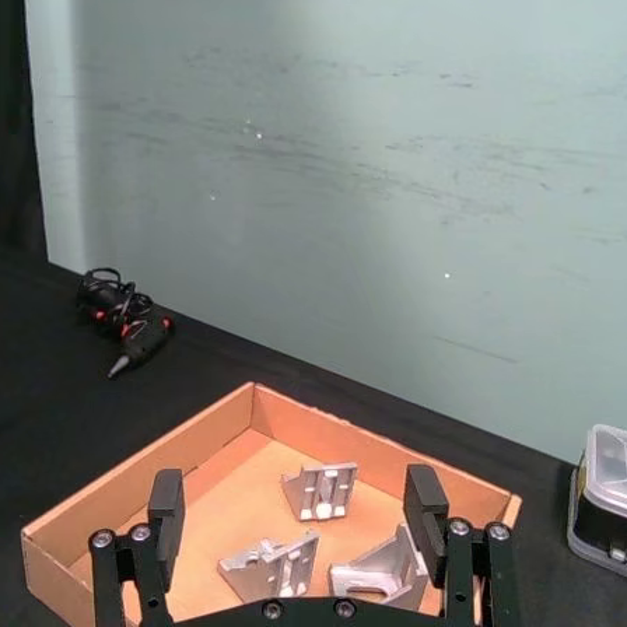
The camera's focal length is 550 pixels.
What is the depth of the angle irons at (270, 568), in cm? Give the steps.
Physical span: about 5.0 cm
Edge pixels: (221, 576), (312, 563)
Span in pixels = sqrt((312 - 221)^2 + (576 - 563)^2) = 92 px
Distance from the camera = focal length * physical span / span in pixels = 550 * 5.0 / 92 = 29.9 cm
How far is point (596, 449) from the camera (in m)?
0.365
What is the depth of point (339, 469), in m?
0.335
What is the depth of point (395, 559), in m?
0.298
